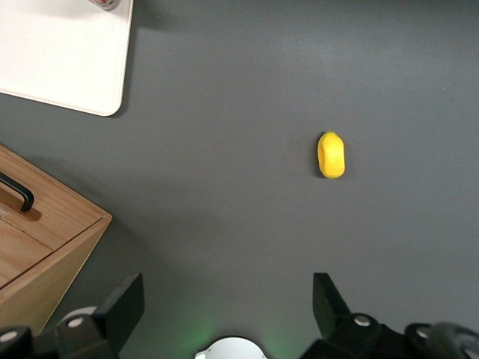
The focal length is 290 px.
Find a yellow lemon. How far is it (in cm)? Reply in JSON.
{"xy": [330, 145], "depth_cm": 50.5}
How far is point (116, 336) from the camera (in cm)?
11.2
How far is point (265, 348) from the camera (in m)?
0.67
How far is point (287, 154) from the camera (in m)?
0.55
